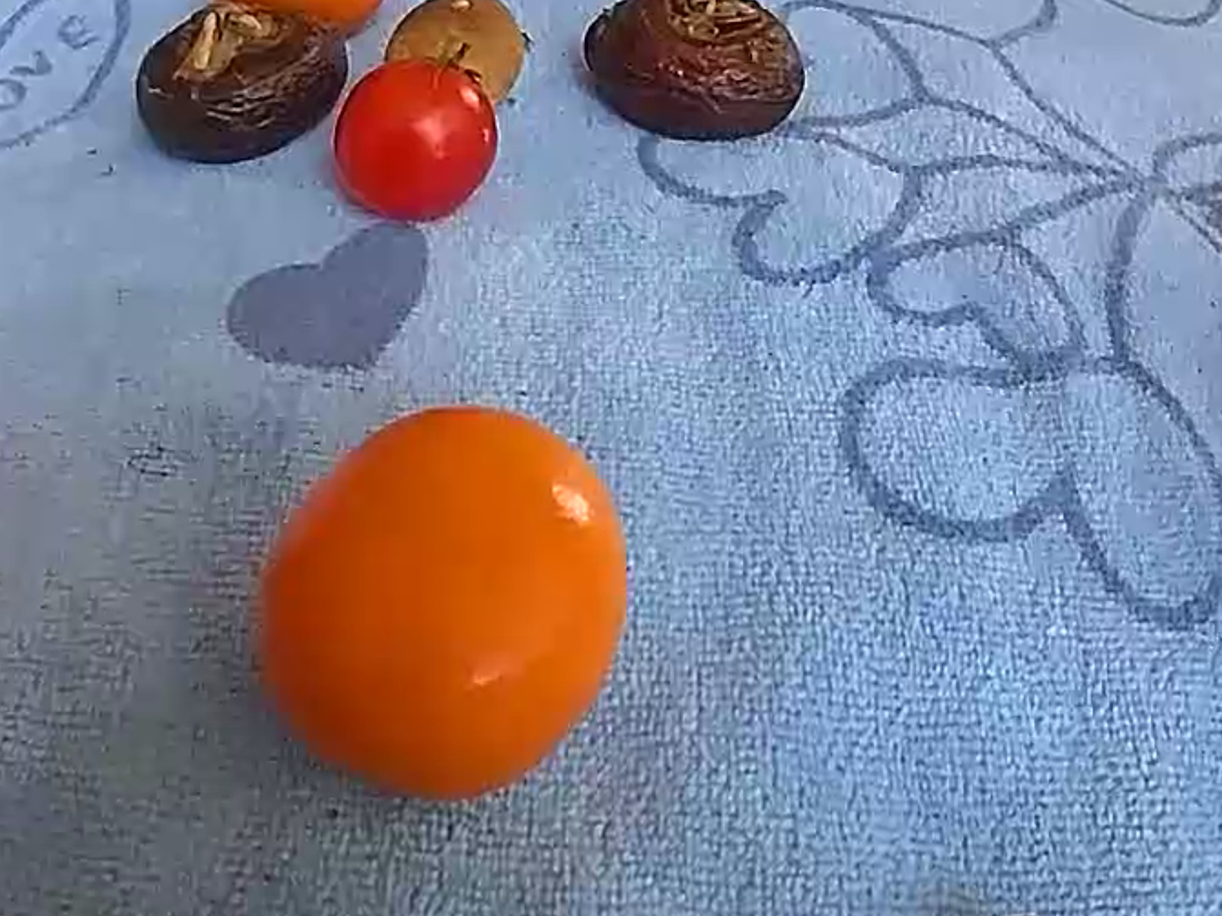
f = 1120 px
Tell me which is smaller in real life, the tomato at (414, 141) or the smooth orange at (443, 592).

tomato

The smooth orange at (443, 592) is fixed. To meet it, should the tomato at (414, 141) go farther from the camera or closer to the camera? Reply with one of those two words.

closer

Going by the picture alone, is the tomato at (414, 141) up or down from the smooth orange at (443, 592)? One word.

up

